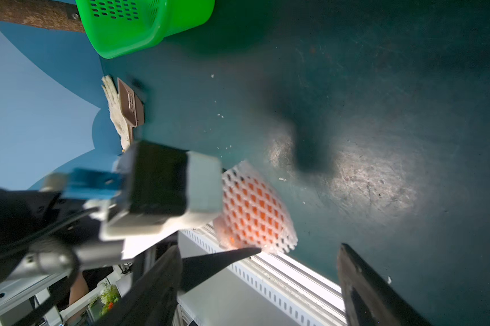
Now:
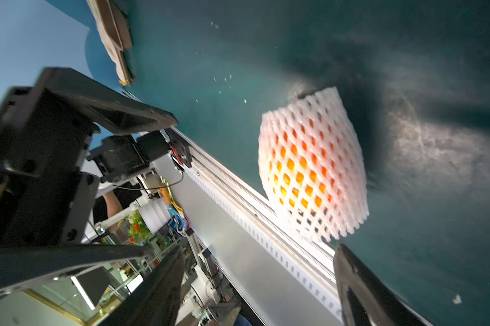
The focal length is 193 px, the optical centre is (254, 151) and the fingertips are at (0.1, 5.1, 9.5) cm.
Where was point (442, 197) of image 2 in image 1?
[361, 209]
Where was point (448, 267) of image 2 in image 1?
[375, 257]
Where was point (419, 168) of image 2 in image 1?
[347, 194]
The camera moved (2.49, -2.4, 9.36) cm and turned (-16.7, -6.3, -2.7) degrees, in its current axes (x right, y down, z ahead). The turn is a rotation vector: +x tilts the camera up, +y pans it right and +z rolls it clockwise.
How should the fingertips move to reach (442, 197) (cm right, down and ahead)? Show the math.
Match in image 1: (361, 209)
Lens distortion: small
Corrected for the turn = (361, 209) rotated by (16.7, 6.3, 2.7) degrees = (383, 158)
Disparity in x = 383 − 442 = -59 px
Pixels from centre = 383 − 254 = 129 px
Depth = (focal length × move right − pixels from centre × move ahead) / disparity = (193 × 2.49 − 129 × 9.36) / (-59) = (480.57 − 1207.44) / (-59) = -726.87 / (-59) = 12.3 cm
Right of the camera ≈ 12.0 cm
Down from the camera ≈ 2.8 cm
From the fingertips = (right, down, depth) − fingertips = (12.0, 2.8, 12.3) − (0.1, 5.1, 9.5) = (11.9, -2.3, 2.8) cm
Between the fingers? no
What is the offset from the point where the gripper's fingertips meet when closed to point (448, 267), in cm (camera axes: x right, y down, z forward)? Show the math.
Match in image 1: (375, 257)
Lens distortion: small
Corrected for the turn = (375, 257) rotated by (16.7, 6.3, 2.7) degrees = (387, 203)
Disparity in y = 203 − 267 = -64 px
Pixels from centre = 203 − 151 = 52 px
Depth = (focal length × move down − pixels from centre × move ahead) / disparity = (193 × (-2.4) − 52 × 9.36) / (-64) = (-463.2 − 486.72) / (-64) = -949.92 / (-64) = 14.8 cm
Right of the camera ≈ 14.9 cm
Down from the camera ≈ 8.4 cm
From the fingertips = (right, down, depth) − fingertips = (14.9, 8.4, 14.8) − (0.1, 5.1, 9.5) = (14.8, 3.3, 5.3) cm
Between the fingers? no
